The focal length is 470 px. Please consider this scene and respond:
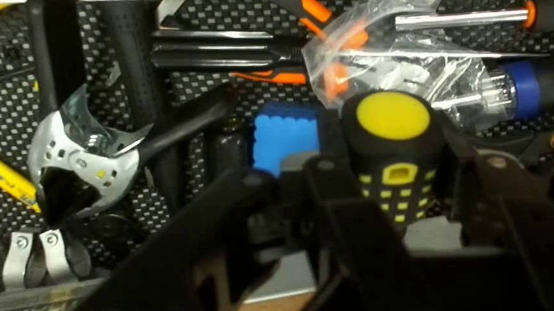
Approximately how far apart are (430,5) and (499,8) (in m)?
0.06

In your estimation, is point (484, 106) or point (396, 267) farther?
point (484, 106)

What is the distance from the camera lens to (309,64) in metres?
0.32

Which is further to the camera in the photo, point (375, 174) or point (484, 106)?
point (484, 106)

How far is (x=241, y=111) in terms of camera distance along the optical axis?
0.35m

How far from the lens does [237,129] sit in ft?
1.11

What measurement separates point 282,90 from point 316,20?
60mm

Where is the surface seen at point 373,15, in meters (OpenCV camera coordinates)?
(0.062, -0.090, 0.295)

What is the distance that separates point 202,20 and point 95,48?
0.248ft

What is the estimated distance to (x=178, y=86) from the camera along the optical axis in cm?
34.5

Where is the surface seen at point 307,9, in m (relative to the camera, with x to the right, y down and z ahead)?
(0.020, -0.097, 0.306)

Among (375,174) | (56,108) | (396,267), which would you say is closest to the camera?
(396,267)

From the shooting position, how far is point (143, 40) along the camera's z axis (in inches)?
12.31

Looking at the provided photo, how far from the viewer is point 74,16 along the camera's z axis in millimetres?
281

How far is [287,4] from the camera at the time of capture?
0.31 meters

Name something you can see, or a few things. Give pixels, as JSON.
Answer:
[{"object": "screwdriver", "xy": [393, 116]}]

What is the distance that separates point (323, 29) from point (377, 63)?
0.142ft

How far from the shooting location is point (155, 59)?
319 millimetres
